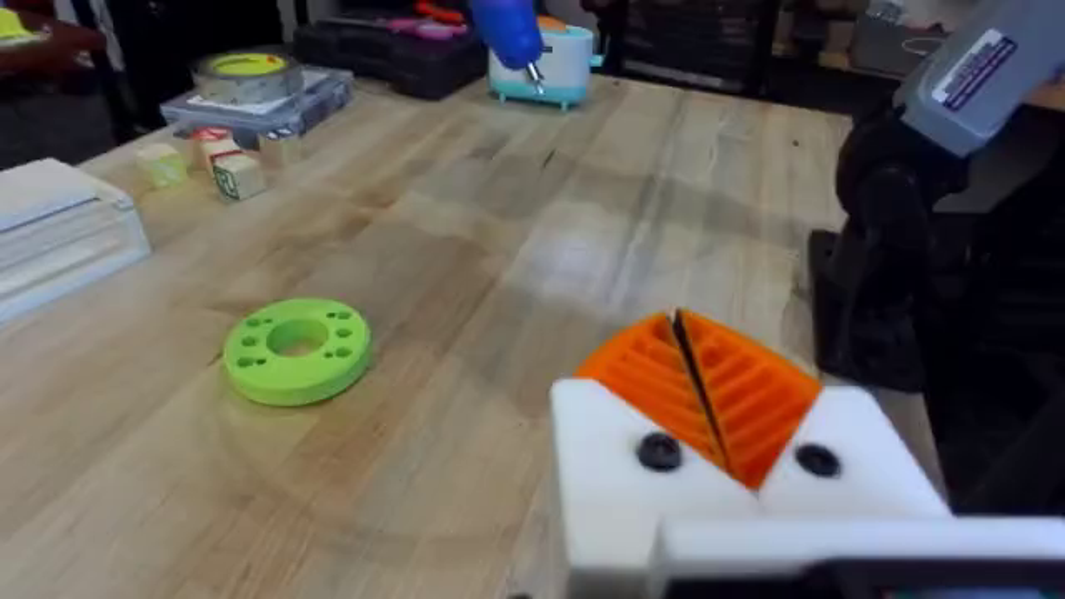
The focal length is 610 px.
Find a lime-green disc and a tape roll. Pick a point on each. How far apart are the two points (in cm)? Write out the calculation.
Lime-green disc: at (297, 346), depth ≈ 40.3 cm
Tape roll: at (242, 77), depth ≈ 64.8 cm
Difference in the image plane ≈ 31.1 cm
Depth difference = 64.8 - 40.3 = 24.5 cm
Distance = √(difference in the image plane² + depth difference²) = √(31.1² + 24.5²) = 39.6 cm
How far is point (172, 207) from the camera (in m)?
0.55
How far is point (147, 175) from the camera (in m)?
0.57
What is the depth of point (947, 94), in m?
0.37
